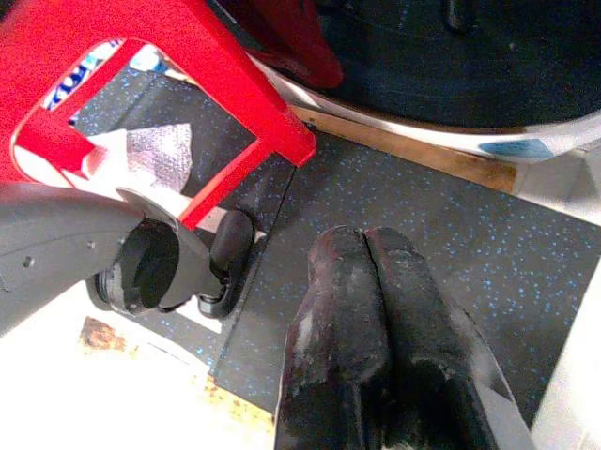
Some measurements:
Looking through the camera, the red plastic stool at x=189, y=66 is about 0.355 metres away.
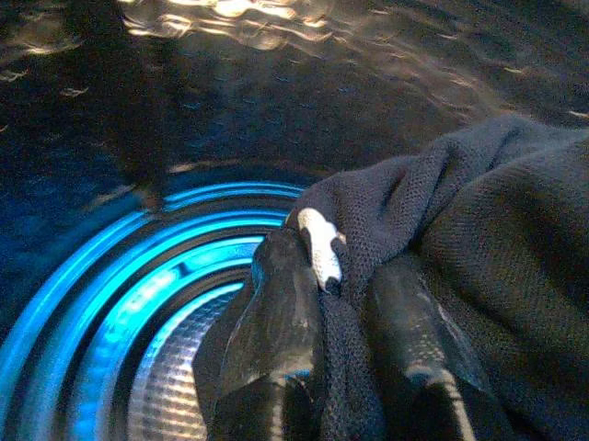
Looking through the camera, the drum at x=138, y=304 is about 0.508 metres away.
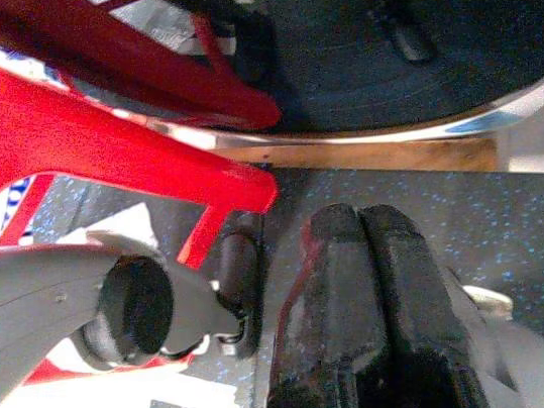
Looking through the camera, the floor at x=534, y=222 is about 0.540 metres away.
